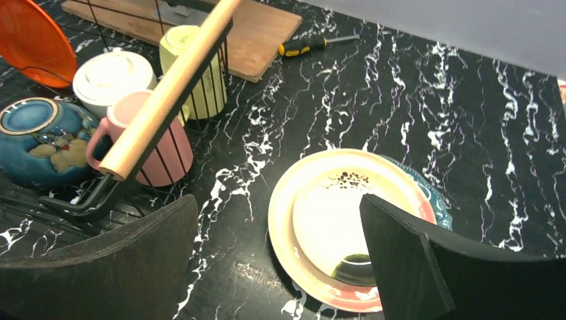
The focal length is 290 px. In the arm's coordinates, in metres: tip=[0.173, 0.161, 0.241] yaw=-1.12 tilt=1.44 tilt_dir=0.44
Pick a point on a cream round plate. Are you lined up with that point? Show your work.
Cream round plate: at (346, 297)
Where the gripper would land if lowered straight down: (266, 283)
Gap right in the picture ~ 0.085 m
Gap up in the picture ~ -0.020 m
Picture right, in the arm's axes = (cos(yaw), sin(yaw)) = (cos(-1.12), sin(-1.12)) = (0.436, -0.900)
Picture up, in the arm's axes = (-sin(yaw), cos(yaw)) = (0.900, 0.436)
Move = gap right * picture right + gap up * picture up = 0.085 * (0.436, -0.900) + (-0.020) * (0.900, 0.436) = (0.019, -0.085) m
Goal = tip + move = (0.173, 0.161) + (0.019, -0.085) = (0.192, 0.076) m
Distance to move = sqrt(0.019**2 + (-0.085)**2) = 0.087 m
Lined up (within 0.02 m)? 0.087 >= 0.02, so no
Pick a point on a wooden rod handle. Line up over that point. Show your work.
Wooden rod handle: at (121, 159)
Where the gripper would land if lowered straight down: (266, 283)
Gap right in the picture ~ -0.104 m
Gap up in the picture ~ 0.044 m
Picture right, in the arm's axes = (cos(yaw), sin(yaw)) = (cos(-1.12), sin(-1.12)) = (0.436, -0.900)
Picture up, in the arm's axes = (-sin(yaw), cos(yaw)) = (0.900, 0.436)
Move = gap right * picture right + gap up * picture up = -0.104 * (0.436, -0.900) + 0.044 * (0.900, 0.436) = (-0.006, 0.113) m
Goal = tip + move = (0.173, 0.161) + (-0.006, 0.113) = (0.167, 0.274) m
Distance to move = sqrt((-0.006)**2 + 0.113**2) = 0.113 m
Lined up before moving (within 0.02 m)? 0.113 >= 0.02, so no
